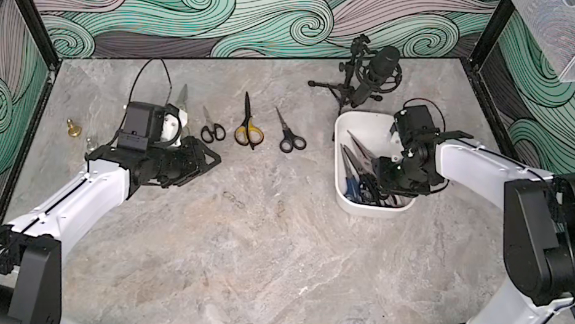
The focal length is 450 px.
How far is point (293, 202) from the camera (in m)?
0.968
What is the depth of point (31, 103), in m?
1.180
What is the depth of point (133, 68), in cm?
121.9
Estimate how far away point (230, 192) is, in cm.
97.9
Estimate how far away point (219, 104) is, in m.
1.139
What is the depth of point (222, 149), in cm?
105.1
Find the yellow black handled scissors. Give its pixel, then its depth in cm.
(248, 132), 107.0 cm
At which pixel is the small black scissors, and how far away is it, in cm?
(210, 131), 108.7 cm
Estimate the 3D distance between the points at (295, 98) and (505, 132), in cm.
54.1
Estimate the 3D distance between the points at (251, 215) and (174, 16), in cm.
55.5
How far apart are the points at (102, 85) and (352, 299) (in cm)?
79.1
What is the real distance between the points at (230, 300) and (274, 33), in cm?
68.1
